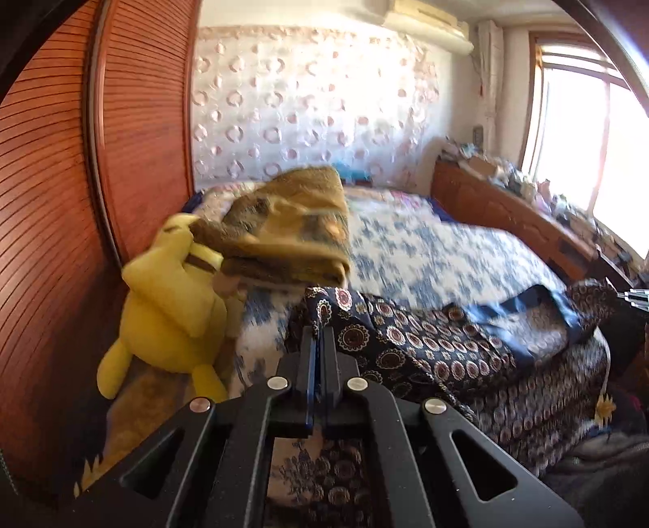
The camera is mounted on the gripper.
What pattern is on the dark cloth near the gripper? Rows of round, flower-like medallions
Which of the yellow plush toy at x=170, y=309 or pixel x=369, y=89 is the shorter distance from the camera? The yellow plush toy at x=170, y=309 is the nearer one.
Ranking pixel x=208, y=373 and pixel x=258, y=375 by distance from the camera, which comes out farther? Pixel x=208, y=373 is farther.
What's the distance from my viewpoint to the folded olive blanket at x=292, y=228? 0.320 meters or so.
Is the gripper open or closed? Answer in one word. Closed
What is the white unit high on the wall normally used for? It is normally used to cool the air in a room.
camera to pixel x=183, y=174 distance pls Somewhere near 1.002 meters.
